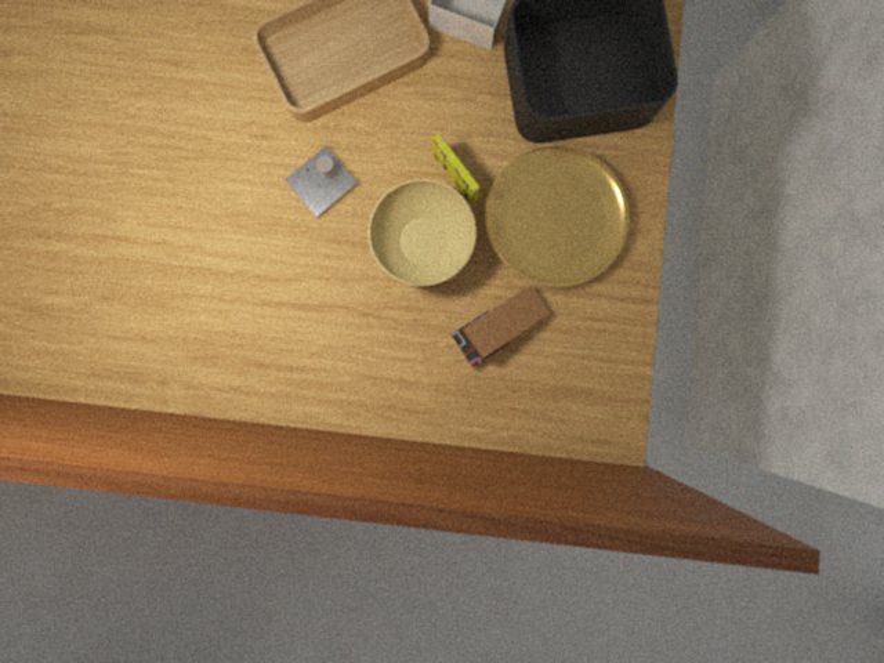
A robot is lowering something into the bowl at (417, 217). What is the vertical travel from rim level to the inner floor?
54 mm.
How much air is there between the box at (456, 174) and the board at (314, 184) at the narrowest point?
126 mm.
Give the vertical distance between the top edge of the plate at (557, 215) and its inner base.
13 mm.
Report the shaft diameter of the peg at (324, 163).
26 mm.
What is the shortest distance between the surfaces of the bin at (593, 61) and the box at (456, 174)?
117 mm.
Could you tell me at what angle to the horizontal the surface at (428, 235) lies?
0 degrees.
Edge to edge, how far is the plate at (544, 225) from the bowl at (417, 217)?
35 mm.
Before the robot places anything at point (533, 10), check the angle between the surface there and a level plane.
90 degrees.
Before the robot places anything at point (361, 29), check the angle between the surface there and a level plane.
0 degrees.
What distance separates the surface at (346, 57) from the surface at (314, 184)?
215 mm.
